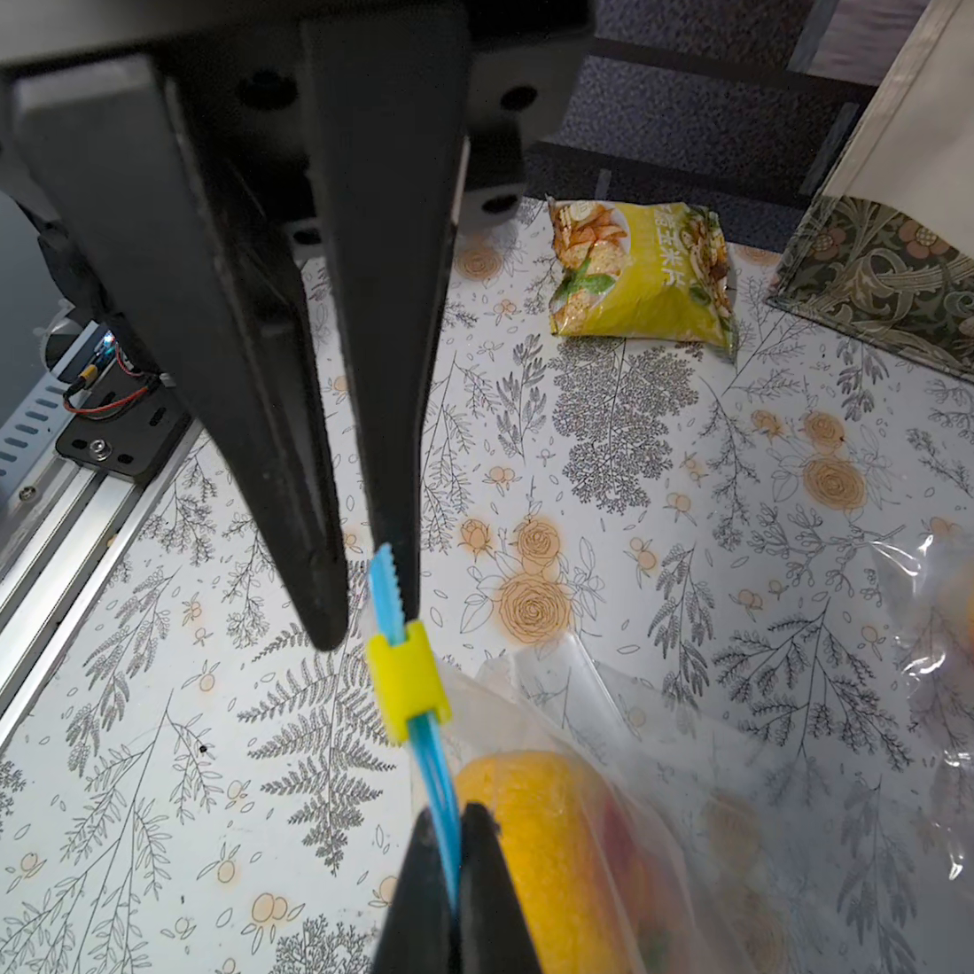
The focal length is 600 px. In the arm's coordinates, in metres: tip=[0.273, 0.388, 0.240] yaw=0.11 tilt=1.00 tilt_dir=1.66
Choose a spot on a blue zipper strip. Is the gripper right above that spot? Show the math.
Blue zipper strip: at (439, 785)
Where the gripper would land: (432, 870)
Error right in the image ≈ -0.002 m
Error up in the image ≈ 0.006 m
Image right, in the arm's axes = (cos(yaw), sin(yaw)) = (cos(0.11), sin(0.11)) = (0.994, 0.110)
Image up, in the arm's axes = (-sin(yaw), cos(yaw)) = (-0.110, 0.994)
Move = error right · image right + error up · image up = -0.002 · (0.994, 0.110) + 0.006 · (-0.110, 0.994) = (-0.003, 0.006) m
New position = tip + move = (0.273, 0.388) + (-0.003, 0.006) = (0.270, 0.394) m
Length of the move = √((-0.003)² + 0.006²) = 0.007 m
Lined up (within 0.02 m)? 0.007 < 0.02, so yes
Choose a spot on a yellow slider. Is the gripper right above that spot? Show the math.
Yellow slider: at (408, 682)
Where the gripper would land: (432, 870)
Error right in the image ≈ -0.007 m
Error up in the image ≈ 0.019 m
Image right, in the arm's axes = (cos(yaw), sin(yaw)) = (cos(0.11), sin(0.11)) = (0.994, 0.110)
Image up, in the arm's axes = (-sin(yaw), cos(yaw)) = (-0.110, 0.994)
Move = error right · image right + error up · image up = -0.007 · (0.994, 0.110) + 0.019 · (-0.110, 0.994) = (-0.009, 0.018) m
New position = tip + move = (0.273, 0.388) + (-0.009, 0.018) = (0.264, 0.406) m
Length of the move = √((-0.009)² + 0.018²) = 0.02012 m
Lined up (within 0.02 m)? 0.02012 ≥ 0.02, so no
